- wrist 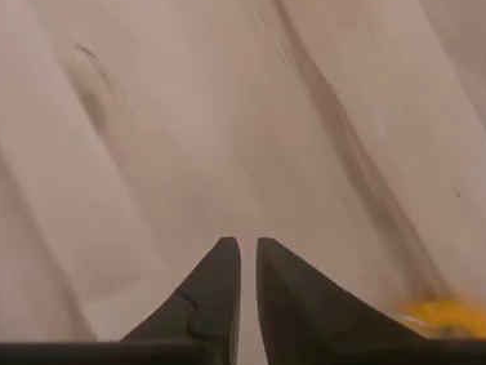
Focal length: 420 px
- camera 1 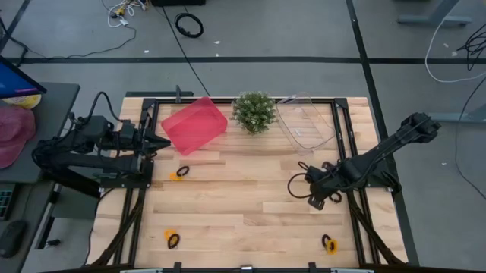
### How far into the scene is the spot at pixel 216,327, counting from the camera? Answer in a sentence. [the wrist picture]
Relative to the camera, the spot at pixel 216,327 sits at a depth of 6.2 centimetres.

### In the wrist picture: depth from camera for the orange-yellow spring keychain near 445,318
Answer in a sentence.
The z-distance from the camera to the orange-yellow spring keychain near 445,318 is 17.4 centimetres.

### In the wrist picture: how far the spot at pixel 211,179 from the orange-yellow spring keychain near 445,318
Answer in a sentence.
The segment joining the spot at pixel 211,179 and the orange-yellow spring keychain near 445,318 has a length of 10.9 centimetres.

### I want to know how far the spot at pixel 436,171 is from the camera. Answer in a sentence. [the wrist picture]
The depth of the spot at pixel 436,171 is 16.9 centimetres.

